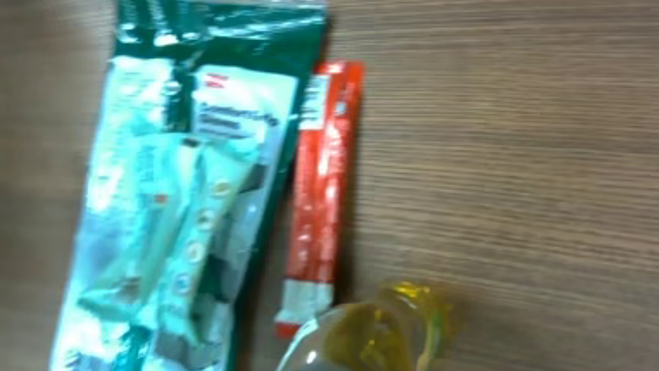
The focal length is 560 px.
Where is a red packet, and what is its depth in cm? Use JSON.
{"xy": [330, 106], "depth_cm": 30.5}
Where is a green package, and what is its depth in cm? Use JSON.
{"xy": [216, 56], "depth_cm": 32.9}
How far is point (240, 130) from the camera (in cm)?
32.3
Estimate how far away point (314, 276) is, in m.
0.300
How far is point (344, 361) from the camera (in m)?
0.168
